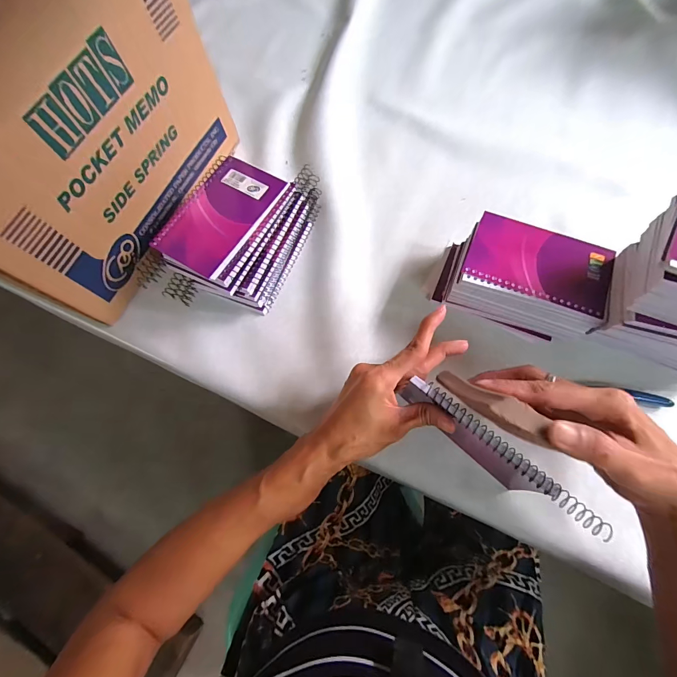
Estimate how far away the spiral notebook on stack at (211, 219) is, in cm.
35.2
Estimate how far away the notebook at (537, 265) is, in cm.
33.5
